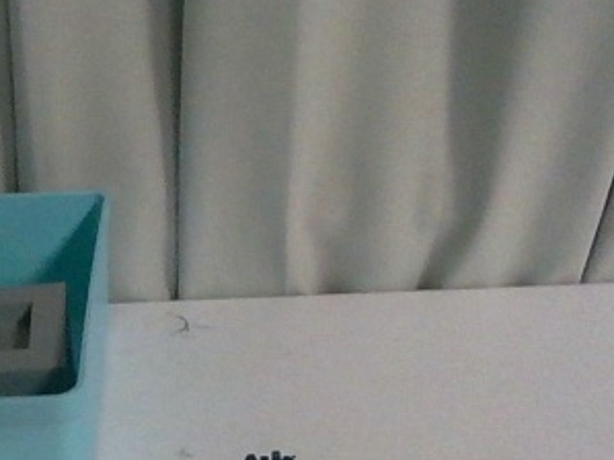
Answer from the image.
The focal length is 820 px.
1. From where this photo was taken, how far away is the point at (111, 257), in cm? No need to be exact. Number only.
61
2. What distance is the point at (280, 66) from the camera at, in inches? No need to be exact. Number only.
21
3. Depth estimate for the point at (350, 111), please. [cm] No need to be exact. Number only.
59
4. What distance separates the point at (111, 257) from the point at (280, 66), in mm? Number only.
191
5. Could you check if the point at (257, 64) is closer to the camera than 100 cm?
Yep
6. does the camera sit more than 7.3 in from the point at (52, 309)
Yep
